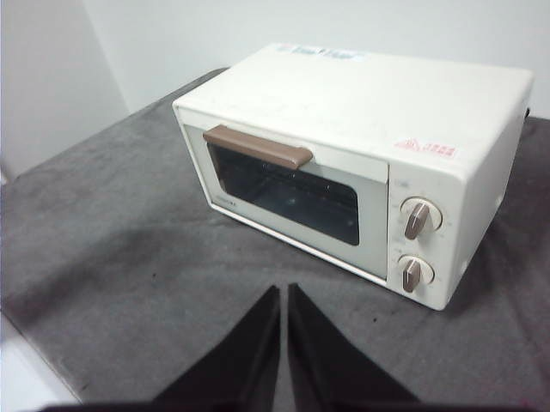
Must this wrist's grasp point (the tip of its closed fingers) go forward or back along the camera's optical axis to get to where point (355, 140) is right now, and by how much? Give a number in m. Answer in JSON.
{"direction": "forward", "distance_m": 0.241}

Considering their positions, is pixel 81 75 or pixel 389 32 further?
pixel 81 75

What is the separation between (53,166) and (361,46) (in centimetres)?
70.9

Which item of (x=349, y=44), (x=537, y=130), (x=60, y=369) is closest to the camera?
(x=60, y=369)

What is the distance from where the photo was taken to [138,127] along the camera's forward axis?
3.032 feet

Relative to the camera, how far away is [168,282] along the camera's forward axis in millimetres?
535

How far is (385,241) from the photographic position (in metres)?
0.403

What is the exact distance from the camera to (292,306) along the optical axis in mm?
103

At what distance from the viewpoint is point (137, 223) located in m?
0.644

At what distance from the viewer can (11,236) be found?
66.5cm

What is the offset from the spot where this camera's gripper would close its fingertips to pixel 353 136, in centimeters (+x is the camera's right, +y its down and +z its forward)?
(6.8, -9.6, 24.7)

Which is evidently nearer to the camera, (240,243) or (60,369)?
(60,369)

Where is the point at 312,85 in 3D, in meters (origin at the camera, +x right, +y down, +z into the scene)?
(0.037, -0.145, 0.470)

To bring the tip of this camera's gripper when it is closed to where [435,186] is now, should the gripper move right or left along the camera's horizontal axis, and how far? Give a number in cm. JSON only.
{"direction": "right", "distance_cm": 12.6}

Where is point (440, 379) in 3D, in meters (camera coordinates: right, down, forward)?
(0.157, 0.173, 0.385)

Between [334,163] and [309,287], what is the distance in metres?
0.185

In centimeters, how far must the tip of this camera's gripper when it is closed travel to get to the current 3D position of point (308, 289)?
37.9

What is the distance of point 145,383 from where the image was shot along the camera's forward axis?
0.428m

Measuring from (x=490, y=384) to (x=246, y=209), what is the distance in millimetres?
357

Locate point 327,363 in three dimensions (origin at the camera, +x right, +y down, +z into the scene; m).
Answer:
(0.009, 0.031, 0.077)

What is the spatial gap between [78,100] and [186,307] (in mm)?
1375

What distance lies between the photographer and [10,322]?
0.524 metres

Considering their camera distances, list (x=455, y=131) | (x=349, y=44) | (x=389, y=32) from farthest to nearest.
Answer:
1. (x=349, y=44)
2. (x=389, y=32)
3. (x=455, y=131)

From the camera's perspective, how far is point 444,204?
12.83 inches

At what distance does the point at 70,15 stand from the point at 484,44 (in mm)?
1423

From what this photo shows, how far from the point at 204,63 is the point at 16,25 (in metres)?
0.685

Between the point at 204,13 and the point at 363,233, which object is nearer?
the point at 363,233
